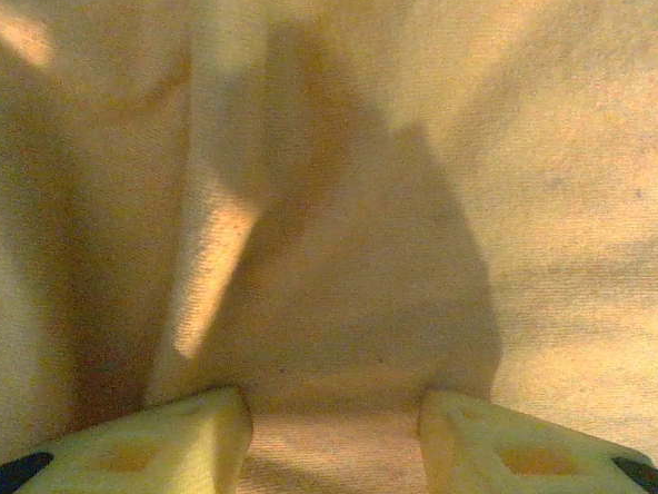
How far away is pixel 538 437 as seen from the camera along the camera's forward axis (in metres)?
0.069

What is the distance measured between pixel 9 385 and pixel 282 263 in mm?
56

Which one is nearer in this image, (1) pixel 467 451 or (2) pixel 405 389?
(1) pixel 467 451

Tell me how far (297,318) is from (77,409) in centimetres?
4.8

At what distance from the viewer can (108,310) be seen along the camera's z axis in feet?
0.267

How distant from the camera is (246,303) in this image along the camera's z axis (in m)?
0.082

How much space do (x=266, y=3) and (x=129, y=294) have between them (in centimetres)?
5.8

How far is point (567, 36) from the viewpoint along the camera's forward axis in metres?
0.077

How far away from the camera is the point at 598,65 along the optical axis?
0.078 meters

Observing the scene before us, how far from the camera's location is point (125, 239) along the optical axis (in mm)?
79

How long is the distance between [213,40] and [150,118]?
1.7cm

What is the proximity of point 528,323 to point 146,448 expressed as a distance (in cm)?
7.4

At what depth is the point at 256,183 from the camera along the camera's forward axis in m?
0.077

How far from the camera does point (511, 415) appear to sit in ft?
0.248

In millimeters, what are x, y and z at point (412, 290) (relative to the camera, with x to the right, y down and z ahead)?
(16, 8, 83)

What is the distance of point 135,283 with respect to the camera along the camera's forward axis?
81 millimetres

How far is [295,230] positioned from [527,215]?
4.4 centimetres

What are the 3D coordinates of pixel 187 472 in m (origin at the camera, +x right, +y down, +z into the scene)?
(-0.021, 0.033, 0.061)

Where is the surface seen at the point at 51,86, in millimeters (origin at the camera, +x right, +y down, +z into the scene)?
(-48, -28, 74)
